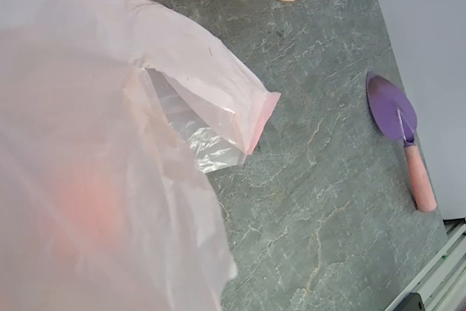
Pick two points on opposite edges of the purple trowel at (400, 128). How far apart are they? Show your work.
True size ≈ 20.1 cm
Edge pixels: (373, 73), (435, 199)
Size in the image = √((435 − 373)² + (199 − 73)²) = 140 px
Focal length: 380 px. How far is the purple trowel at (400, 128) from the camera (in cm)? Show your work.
Distance = focal length × true size / size in the image = 380 × 20.1 / 140 = 54.6 cm
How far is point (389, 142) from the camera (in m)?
0.556
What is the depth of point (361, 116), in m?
0.525
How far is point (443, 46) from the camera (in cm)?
58.0
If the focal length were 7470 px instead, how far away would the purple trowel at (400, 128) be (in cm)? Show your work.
Distance = focal length × true size / size in the image = 7470 × 20.1 / 140 = 1072.5 cm
